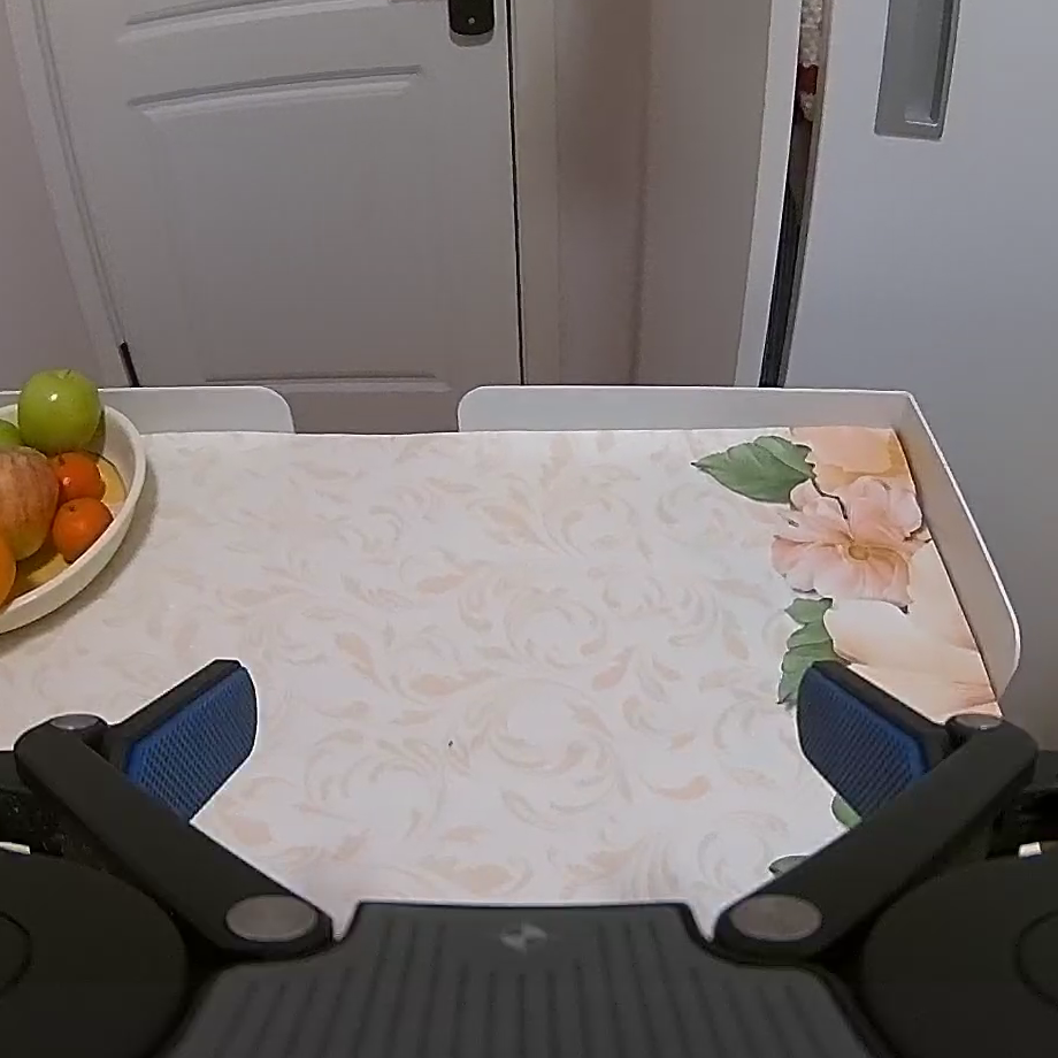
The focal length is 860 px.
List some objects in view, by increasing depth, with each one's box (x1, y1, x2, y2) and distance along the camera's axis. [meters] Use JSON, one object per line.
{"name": "orange fruit", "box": [51, 498, 113, 564], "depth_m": 0.426}
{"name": "green apple", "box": [17, 369, 102, 454], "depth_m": 0.463}
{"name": "orange fruit", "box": [51, 451, 106, 504], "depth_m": 0.463}

